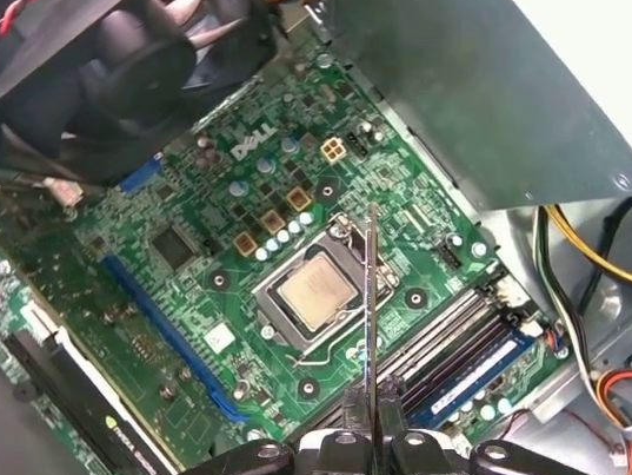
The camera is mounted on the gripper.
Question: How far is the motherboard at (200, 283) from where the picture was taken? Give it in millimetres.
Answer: 251

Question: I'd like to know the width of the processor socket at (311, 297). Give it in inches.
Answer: 2.3

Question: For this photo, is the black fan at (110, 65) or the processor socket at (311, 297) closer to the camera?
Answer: black fan

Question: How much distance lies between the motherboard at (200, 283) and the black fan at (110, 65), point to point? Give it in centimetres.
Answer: 13.9

